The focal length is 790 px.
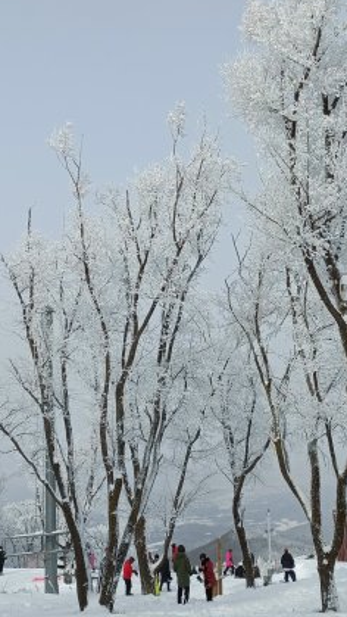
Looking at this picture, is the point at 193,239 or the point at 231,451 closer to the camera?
the point at 193,239

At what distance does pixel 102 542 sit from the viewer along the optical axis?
118ft

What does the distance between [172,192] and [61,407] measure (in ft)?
19.5

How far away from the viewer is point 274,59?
50.3 feet

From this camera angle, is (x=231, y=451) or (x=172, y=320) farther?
(x=231, y=451)

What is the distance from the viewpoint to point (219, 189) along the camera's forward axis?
19.7 m

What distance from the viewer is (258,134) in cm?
1566

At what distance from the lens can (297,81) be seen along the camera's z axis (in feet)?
49.1

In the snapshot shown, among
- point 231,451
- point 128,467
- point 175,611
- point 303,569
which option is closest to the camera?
point 175,611

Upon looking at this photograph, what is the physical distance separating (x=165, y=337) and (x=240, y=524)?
10709 mm

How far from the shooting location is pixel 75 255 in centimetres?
1942

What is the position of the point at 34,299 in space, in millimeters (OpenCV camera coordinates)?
(-3349, -219, 19292)

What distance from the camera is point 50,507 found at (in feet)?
70.7

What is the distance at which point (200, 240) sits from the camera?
19.9 meters

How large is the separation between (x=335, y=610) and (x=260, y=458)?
10.2 metres

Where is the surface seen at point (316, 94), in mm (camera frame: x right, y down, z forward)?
(2754, -4099, 14991)

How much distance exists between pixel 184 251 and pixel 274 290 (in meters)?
3.06

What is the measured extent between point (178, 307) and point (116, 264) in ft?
6.22

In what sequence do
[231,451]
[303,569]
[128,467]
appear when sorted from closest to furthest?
[128,467]
[231,451]
[303,569]

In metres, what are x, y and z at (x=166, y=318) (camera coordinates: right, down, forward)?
(-0.16, 0.25, 19.34)

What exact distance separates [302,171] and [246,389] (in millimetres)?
15545

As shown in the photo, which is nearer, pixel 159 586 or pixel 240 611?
pixel 240 611

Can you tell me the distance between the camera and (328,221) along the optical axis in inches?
571
